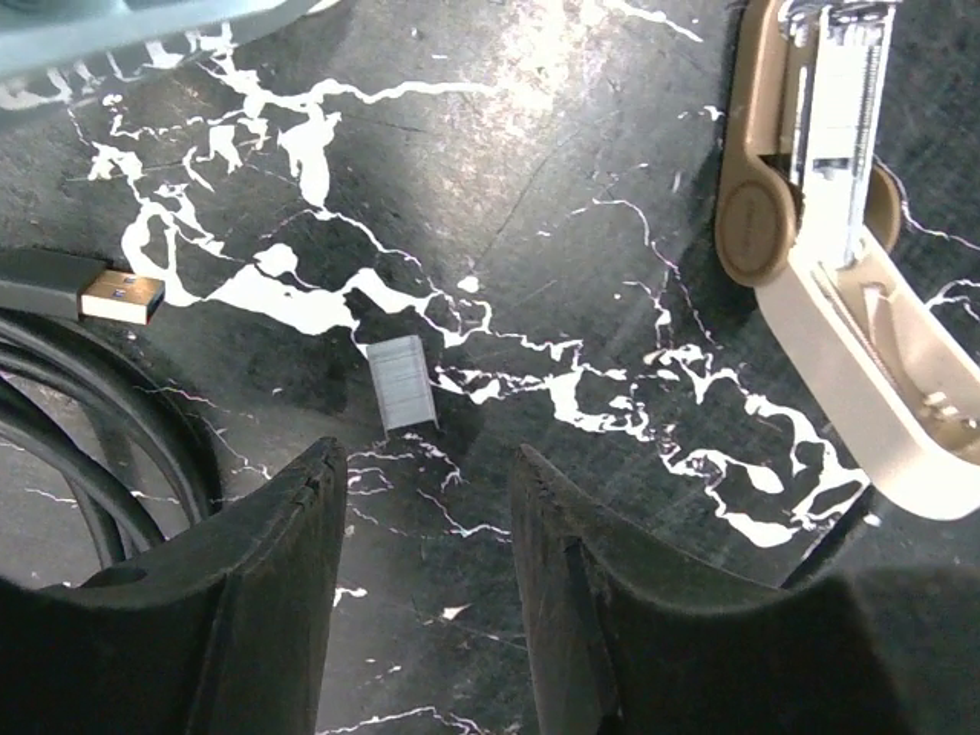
1. In this picture, the stapler at (936, 435) is left of the gripper or right? Tell me briefly.
The stapler at (936, 435) is positioned to the gripper's right.
